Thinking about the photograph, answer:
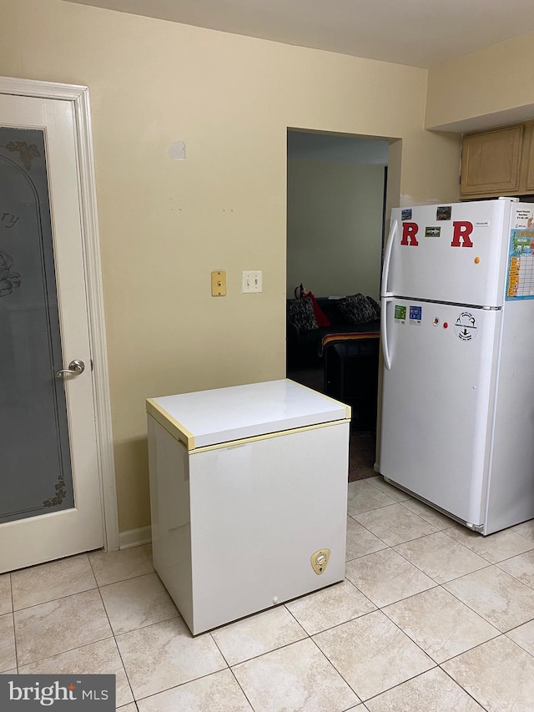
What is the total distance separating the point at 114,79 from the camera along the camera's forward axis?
7.43 feet

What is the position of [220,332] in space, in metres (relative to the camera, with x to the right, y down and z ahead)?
(-0.23, -0.12, 2.71)

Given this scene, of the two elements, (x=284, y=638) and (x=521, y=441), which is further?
(x=521, y=441)

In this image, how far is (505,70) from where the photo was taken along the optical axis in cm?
259

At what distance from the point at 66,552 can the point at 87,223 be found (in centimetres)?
153

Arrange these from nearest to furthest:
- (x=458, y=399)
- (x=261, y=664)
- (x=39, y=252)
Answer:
(x=261, y=664), (x=39, y=252), (x=458, y=399)

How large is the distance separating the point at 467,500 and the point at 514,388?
606 mm

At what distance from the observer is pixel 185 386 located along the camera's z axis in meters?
2.68

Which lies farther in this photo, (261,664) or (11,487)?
(11,487)

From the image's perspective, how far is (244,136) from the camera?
258cm

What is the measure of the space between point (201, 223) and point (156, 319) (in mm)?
507

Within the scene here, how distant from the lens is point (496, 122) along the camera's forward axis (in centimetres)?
288

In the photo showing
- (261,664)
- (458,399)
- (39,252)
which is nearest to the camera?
(261,664)

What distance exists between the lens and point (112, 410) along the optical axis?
2512 mm

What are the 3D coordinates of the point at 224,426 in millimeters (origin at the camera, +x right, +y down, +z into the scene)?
(-156, 259, 1975)

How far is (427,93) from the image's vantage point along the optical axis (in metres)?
3.04

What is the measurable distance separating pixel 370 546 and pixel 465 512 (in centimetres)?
52

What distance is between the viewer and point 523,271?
8.24 ft

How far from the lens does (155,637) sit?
6.63 feet

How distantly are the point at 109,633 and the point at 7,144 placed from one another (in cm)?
196

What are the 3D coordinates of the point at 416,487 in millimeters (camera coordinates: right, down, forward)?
(844, 738, 3008)

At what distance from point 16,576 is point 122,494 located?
57 centimetres

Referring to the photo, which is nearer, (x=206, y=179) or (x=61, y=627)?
(x=61, y=627)
